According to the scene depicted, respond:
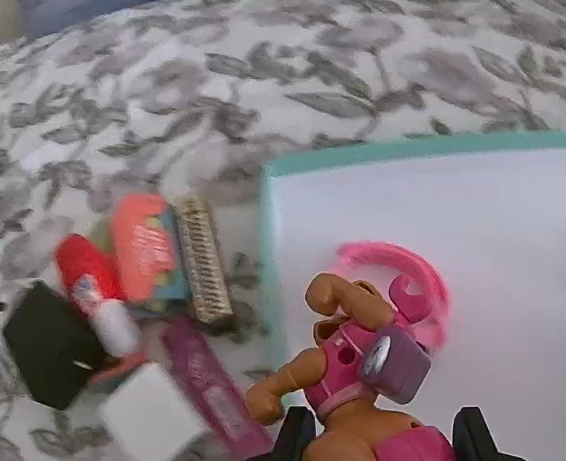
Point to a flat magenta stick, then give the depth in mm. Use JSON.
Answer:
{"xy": [215, 388], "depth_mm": 204}

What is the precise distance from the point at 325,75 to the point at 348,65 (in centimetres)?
2.1

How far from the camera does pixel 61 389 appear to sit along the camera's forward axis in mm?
190

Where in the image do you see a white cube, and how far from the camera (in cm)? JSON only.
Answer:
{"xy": [153, 421], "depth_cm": 18.4}

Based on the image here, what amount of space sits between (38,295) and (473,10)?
413 mm

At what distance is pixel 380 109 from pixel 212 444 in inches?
9.21

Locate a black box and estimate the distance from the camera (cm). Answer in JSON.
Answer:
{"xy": [51, 348], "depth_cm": 18.5}

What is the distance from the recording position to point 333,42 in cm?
34.6

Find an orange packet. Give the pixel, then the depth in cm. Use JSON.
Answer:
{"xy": [149, 257], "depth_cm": 22.9}

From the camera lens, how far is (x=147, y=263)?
22.5 cm

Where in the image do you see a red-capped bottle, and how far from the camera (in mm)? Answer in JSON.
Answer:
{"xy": [95, 286], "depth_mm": 209}

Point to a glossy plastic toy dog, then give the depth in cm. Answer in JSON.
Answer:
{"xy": [375, 424], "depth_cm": 9.8}

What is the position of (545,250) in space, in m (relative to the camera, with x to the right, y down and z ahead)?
(0.148, 0.008, 0.222)

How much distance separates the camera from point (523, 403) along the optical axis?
7.15 inches

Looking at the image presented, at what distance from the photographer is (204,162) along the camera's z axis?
0.291 m

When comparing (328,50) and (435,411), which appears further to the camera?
(328,50)

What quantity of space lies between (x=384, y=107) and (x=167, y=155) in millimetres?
152

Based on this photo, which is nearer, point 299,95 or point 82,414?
point 82,414

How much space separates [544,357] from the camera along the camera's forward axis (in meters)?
0.191

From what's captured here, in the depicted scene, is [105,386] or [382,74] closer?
[105,386]

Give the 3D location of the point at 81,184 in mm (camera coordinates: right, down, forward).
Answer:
(-147, -38, 302)

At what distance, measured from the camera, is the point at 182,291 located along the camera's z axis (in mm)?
226

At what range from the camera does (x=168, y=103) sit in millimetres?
330
